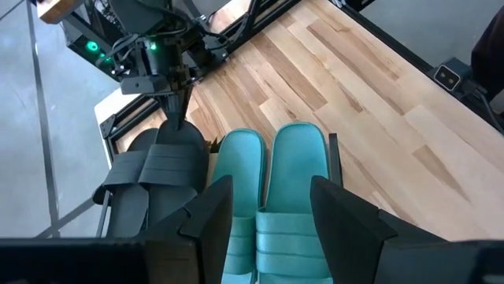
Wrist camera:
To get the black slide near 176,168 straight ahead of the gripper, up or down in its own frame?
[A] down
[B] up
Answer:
A
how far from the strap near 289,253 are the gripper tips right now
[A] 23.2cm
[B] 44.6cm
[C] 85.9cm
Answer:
A
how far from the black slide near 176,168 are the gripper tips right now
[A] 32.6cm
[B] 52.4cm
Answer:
A
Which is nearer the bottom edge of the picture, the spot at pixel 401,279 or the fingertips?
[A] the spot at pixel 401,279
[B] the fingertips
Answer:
A
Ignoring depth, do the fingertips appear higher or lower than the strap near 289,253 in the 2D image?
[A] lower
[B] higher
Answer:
B
